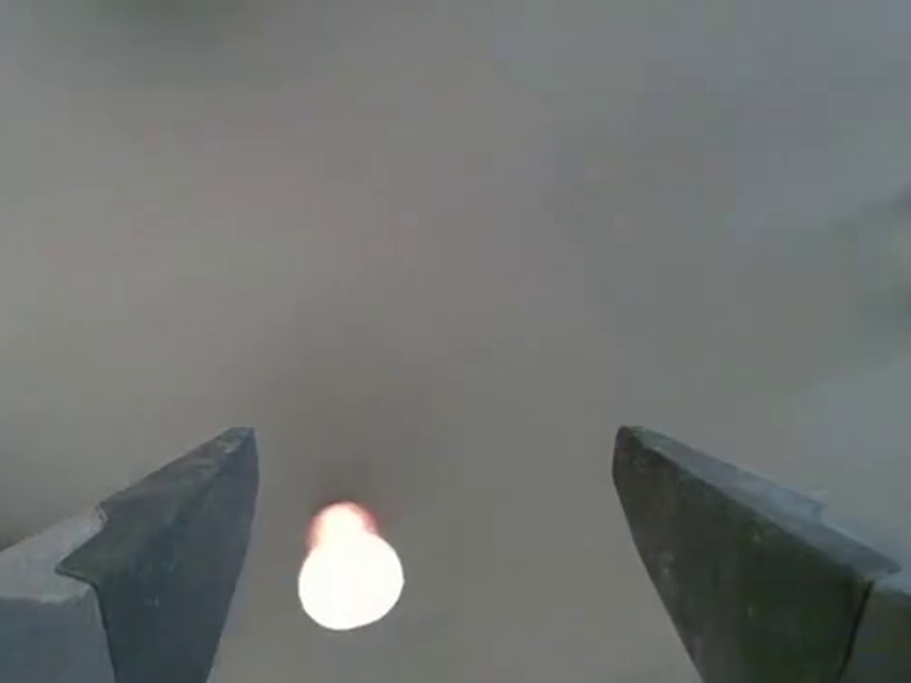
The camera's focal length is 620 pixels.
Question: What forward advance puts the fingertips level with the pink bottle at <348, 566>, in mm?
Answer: 54 millimetres

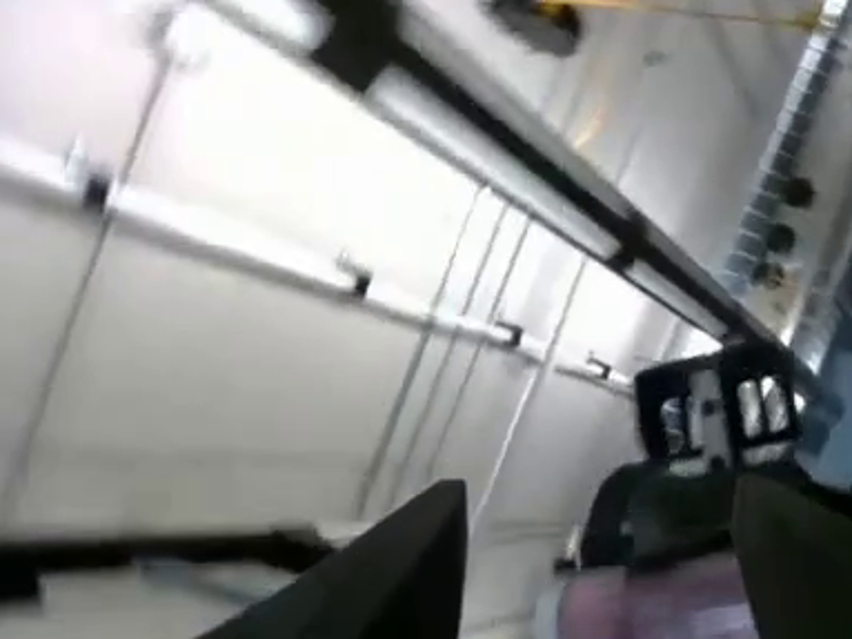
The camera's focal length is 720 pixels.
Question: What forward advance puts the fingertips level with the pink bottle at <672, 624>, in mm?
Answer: 38 millimetres

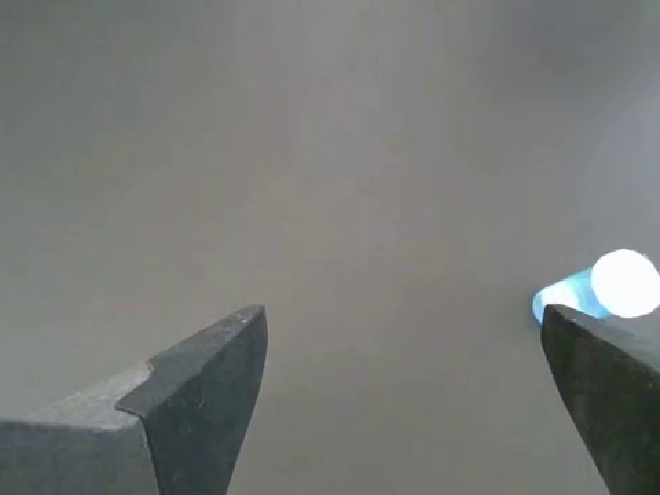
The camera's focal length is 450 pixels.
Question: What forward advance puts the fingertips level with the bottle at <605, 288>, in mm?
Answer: 71 millimetres

